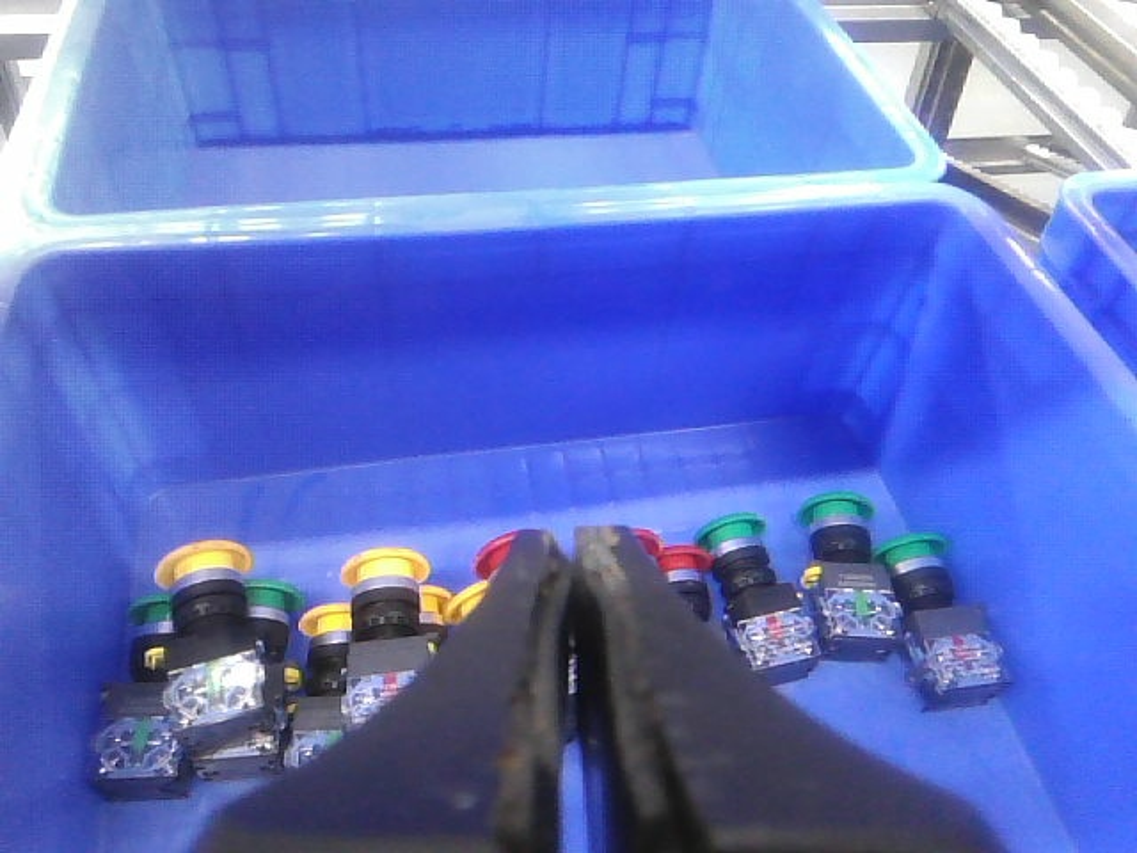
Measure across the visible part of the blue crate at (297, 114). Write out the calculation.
Actual size ≈ 43.2 cm
Edges: (25, 119), (912, 119)
Apparent size = 912 - 25 = 887 px
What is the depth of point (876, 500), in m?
0.479
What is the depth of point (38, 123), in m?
0.400
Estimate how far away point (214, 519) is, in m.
0.439
